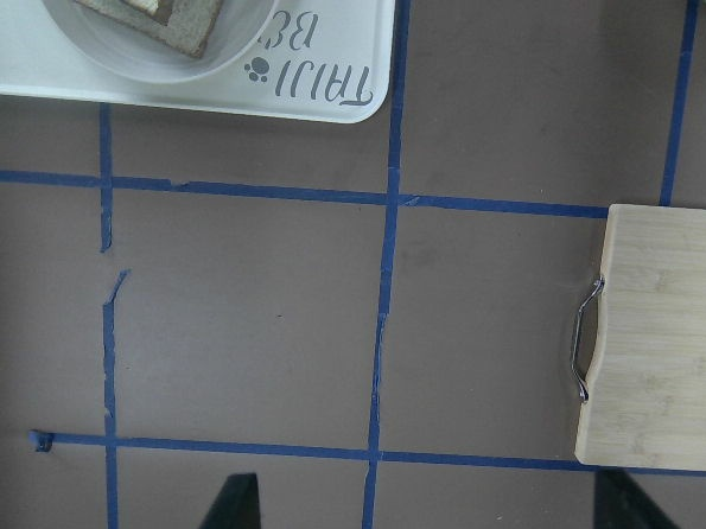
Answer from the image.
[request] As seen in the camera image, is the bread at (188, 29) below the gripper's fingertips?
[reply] no
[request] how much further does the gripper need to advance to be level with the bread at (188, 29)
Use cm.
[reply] 28.9 centimetres
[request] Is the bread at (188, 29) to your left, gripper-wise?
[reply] yes
